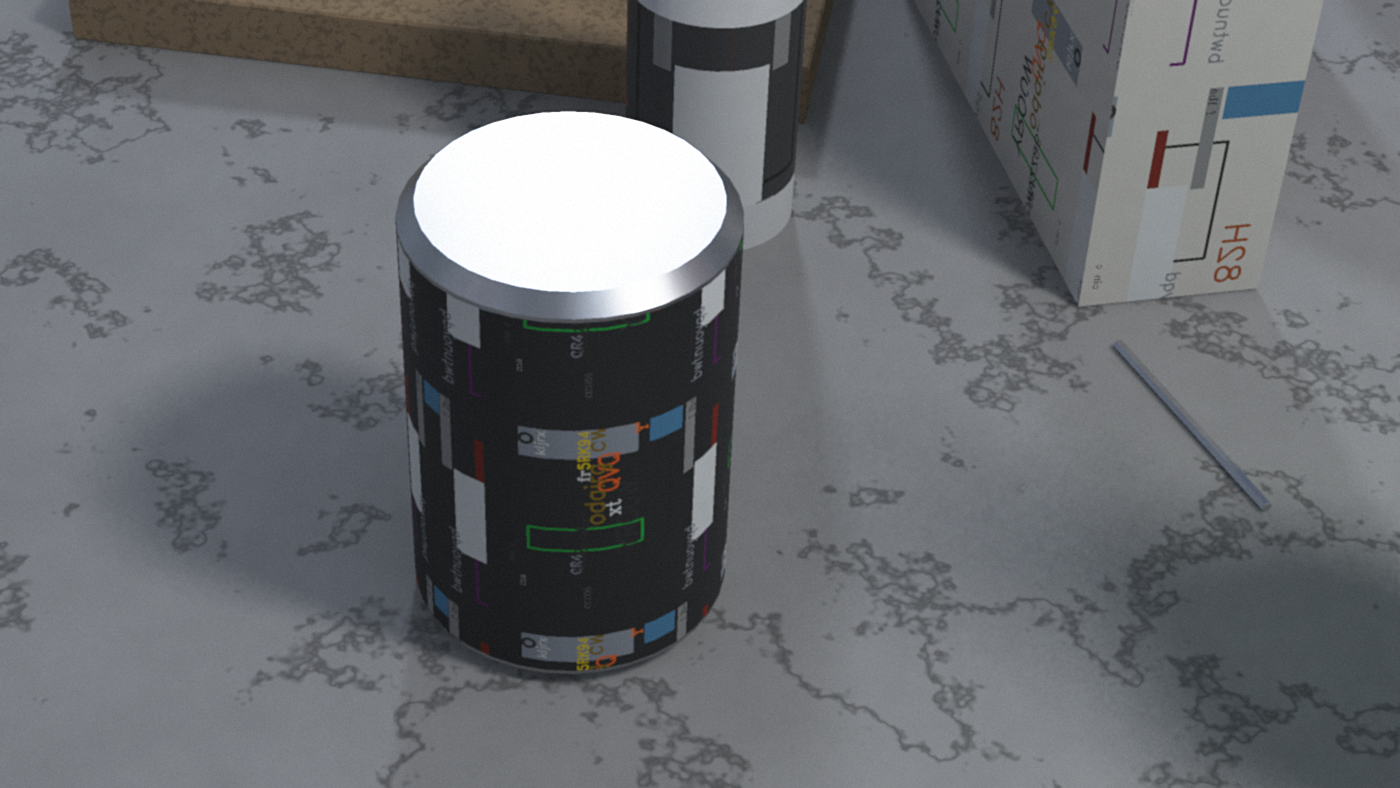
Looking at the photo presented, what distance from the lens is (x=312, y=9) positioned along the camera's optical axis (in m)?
0.738

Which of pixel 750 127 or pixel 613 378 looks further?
pixel 750 127

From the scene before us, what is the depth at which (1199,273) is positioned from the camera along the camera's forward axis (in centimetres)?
66.8

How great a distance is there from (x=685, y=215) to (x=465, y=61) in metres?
0.253

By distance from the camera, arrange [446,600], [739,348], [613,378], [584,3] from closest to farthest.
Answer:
[613,378] → [446,600] → [739,348] → [584,3]

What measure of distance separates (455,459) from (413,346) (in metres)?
0.026

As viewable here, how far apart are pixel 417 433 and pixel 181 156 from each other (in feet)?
0.715

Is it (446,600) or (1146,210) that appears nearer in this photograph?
(446,600)

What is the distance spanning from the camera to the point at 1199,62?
62.1 centimetres

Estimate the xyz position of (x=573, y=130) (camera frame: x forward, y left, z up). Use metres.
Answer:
(0.528, 0.028, 0.058)

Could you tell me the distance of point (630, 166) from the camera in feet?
1.699

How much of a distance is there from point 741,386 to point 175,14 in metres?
0.236

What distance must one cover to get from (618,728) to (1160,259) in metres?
0.220

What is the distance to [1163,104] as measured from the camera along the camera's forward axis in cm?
62.8

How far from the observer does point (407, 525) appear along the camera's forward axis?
0.589 m

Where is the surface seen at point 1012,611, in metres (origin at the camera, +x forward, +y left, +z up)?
(0.573, -0.075, -0.052)

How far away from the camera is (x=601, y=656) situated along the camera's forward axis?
545 millimetres

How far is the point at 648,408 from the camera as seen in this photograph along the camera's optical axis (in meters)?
0.503

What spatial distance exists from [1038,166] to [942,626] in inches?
6.82

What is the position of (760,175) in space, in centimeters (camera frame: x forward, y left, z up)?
(66.9, -1.7, 6.1)

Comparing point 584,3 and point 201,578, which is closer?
point 201,578

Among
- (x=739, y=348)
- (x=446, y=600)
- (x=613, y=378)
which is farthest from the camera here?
(x=739, y=348)

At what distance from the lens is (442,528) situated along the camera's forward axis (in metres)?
0.535
